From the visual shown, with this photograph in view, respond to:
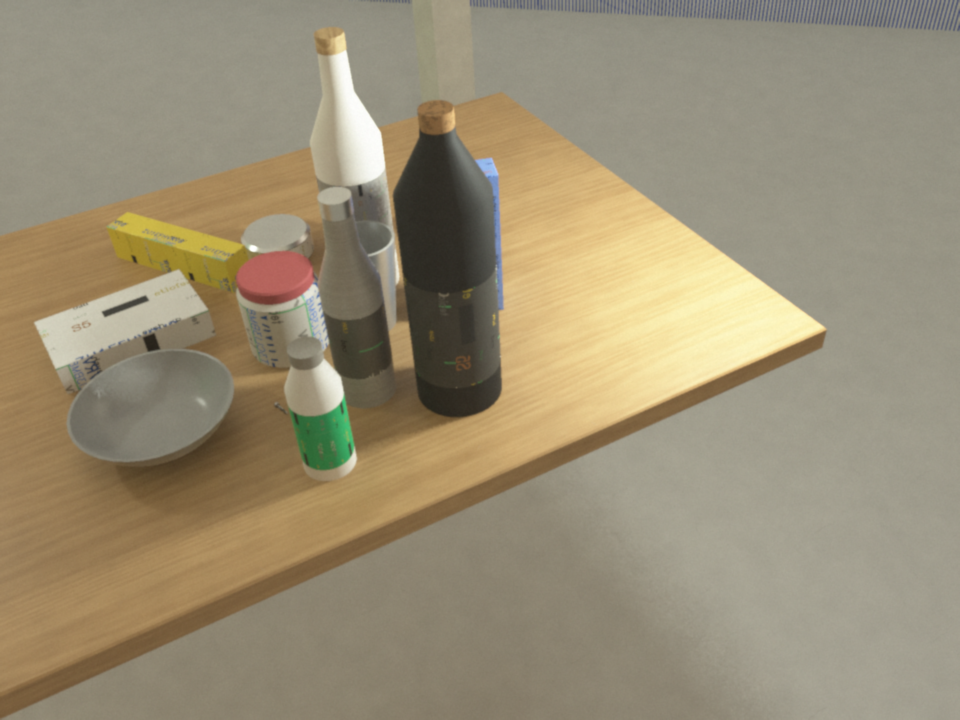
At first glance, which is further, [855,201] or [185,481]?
[855,201]

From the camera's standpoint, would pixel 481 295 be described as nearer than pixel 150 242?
Yes

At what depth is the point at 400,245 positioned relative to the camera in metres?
0.828

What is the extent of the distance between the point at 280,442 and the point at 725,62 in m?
3.043

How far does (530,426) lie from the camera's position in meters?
0.916

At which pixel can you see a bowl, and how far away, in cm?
(151, 407), 95.8 cm

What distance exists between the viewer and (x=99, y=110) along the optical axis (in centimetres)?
343.7

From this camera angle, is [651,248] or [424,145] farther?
[651,248]

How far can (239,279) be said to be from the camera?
3.136ft

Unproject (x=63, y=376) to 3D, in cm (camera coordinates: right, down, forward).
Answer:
(-43.5, 1.7, 97.1)

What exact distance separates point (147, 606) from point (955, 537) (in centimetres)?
157.9

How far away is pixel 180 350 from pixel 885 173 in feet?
8.136

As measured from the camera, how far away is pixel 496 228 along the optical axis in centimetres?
98.7

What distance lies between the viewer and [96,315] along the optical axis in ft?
3.371

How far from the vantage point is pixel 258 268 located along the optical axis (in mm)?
969

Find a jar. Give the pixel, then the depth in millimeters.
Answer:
(279, 304), 945 millimeters

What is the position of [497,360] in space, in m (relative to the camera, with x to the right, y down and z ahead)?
(0.017, 0.000, 0.918)

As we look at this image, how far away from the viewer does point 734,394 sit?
212.9 cm

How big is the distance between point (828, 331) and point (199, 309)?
5.614 ft
